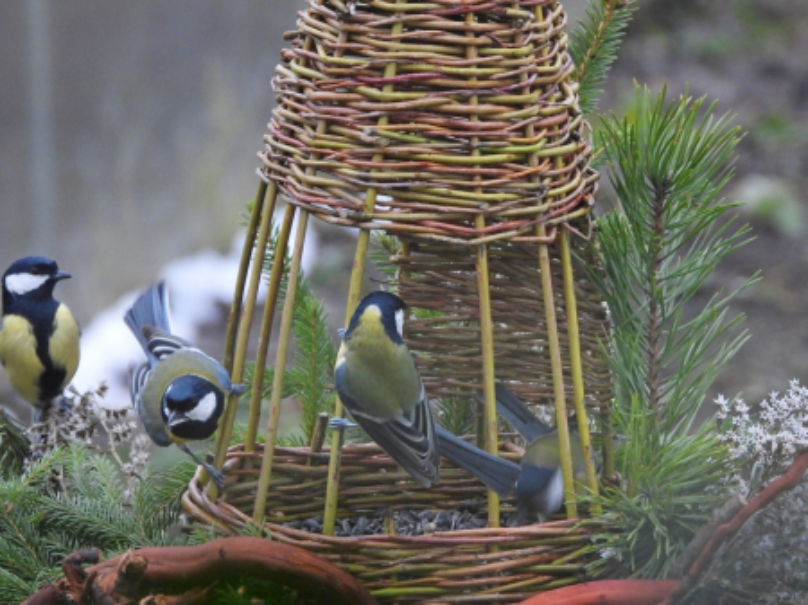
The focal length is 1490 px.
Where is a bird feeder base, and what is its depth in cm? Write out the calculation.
Pixel: (399, 555)
Endpoints: (194, 480), (586, 577)
Apparent span = √((586 − 194)² + (577 − 480)²) = 404 px
Physical span ≈ 22.4 cm
Distance from the camera = focal length × physical span / apparent span = 1490 × 22.4 / 404 = 82.6 cm
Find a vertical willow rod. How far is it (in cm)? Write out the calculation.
Pixel: (483, 318)
Endpoints: (469, 13), (494, 526)
Apparent span = √((494 − 469)² + (526 − 13)²) = 514 px
Physical span ≈ 28.8 cm
Distance from the camera = focal length × physical span / apparent span = 1490 × 28.8 / 514 = 83.5 cm
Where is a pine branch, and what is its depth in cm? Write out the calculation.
Pixel: (668, 254)
Endpoints: (665, 99), (668, 426)
Apparent span = √((668 − 665)² + (426 − 99)²) = 327 px
Physical span ≈ 19.4 cm
Distance from the camera = focal length × physical span / apparent span = 1490 × 19.4 / 327 = 88.4 cm
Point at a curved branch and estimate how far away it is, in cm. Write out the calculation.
Pixel: (203, 573)
Endpoints: (27, 602), (347, 573)
Apparent span = √((347 − 27)² + (602 − 573)²) = 321 px
Physical span ≈ 16.6 cm
Distance from the camera = focal length × physical span / apparent span = 1490 × 16.6 / 321 = 77.1 cm
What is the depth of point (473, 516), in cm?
99.3
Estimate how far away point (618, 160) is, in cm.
89.4
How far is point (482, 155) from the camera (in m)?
0.825
